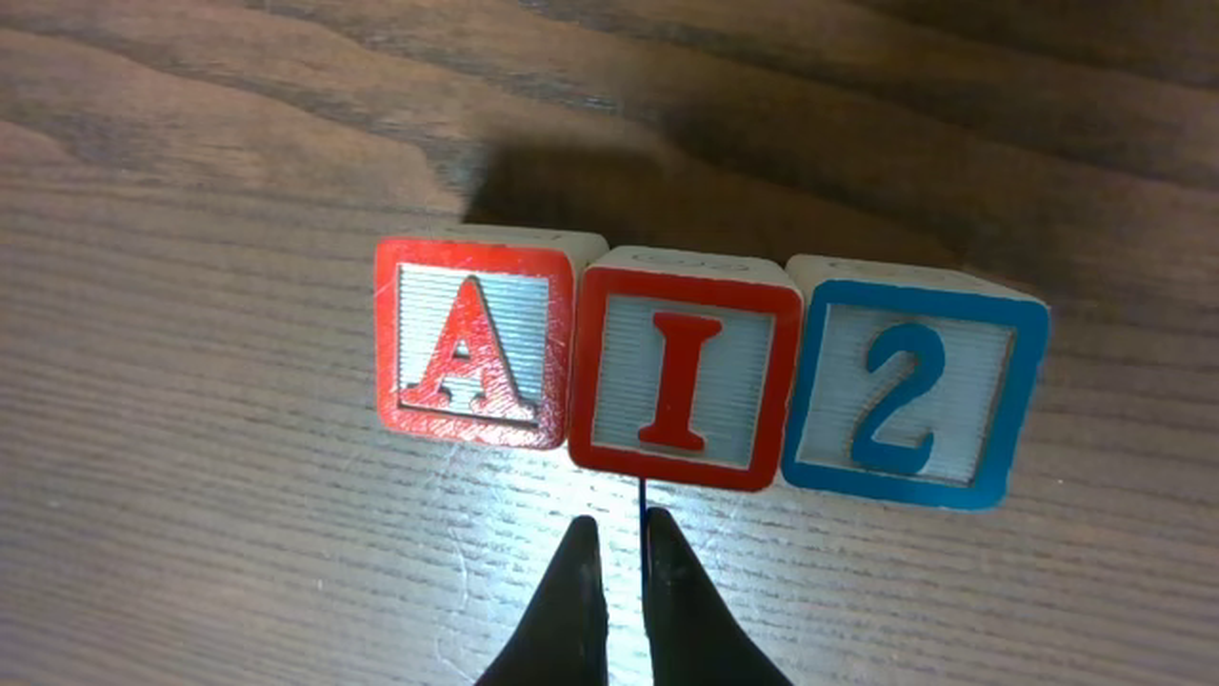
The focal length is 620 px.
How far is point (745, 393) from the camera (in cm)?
8.4
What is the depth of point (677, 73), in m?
0.10
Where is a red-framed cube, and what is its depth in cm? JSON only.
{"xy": [688, 315], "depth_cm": 8.3}
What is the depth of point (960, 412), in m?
0.08
